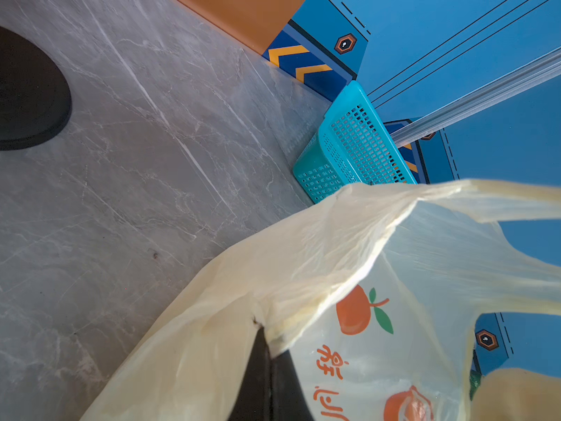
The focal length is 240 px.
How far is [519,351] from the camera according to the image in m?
0.612

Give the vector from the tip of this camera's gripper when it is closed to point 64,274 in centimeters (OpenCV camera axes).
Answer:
(-19.7, 0.7, 11.6)

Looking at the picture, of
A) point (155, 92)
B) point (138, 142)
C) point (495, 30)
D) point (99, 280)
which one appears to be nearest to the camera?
point (99, 280)

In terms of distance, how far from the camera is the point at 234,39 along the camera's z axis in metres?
0.446

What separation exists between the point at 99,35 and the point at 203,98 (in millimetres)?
139

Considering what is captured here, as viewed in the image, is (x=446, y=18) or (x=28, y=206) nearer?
(x=28, y=206)

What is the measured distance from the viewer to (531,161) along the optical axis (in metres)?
0.626

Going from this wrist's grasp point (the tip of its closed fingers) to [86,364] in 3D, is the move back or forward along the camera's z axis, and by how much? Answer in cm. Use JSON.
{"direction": "forward", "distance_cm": 11.2}

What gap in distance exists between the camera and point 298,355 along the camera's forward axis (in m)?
0.237

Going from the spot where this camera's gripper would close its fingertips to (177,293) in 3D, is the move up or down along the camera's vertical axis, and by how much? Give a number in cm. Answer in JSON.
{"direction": "down", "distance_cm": 4.1}

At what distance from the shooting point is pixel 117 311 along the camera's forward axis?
0.232 meters

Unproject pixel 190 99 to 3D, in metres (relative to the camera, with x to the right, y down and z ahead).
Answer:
(-0.136, -0.158, 0.350)

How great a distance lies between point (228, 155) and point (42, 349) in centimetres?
28.6

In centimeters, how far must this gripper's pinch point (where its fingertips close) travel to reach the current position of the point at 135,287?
21.5

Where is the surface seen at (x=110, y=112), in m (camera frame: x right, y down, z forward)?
(-0.202, -0.109, 0.271)

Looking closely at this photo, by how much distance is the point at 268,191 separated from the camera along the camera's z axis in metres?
0.407

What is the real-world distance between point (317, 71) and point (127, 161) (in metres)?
0.476

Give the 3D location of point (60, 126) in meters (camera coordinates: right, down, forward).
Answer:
(-0.226, -0.081, 0.232)

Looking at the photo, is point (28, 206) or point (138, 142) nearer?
point (28, 206)

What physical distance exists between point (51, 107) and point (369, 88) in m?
0.674

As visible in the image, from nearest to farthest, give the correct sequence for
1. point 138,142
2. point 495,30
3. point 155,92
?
point 138,142
point 155,92
point 495,30

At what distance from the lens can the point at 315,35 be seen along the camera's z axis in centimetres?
48.6

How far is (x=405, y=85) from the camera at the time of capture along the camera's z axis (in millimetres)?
651

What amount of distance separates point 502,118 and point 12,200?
1.001 meters

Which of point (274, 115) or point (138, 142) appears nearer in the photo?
point (138, 142)

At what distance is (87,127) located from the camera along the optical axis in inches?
9.92

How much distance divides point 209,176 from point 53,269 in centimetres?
19.3
